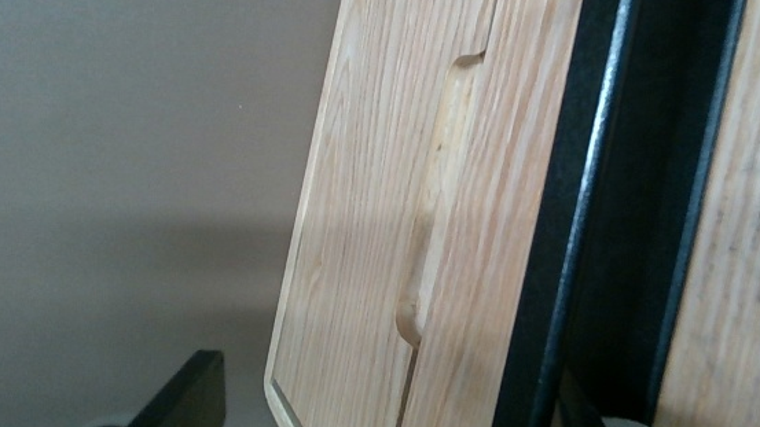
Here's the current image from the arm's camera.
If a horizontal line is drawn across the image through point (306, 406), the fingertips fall above it.
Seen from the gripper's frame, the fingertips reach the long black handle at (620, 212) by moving 62 millimetres to the right, 45 millimetres up and 25 millimetres back.
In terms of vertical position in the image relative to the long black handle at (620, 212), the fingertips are further down.
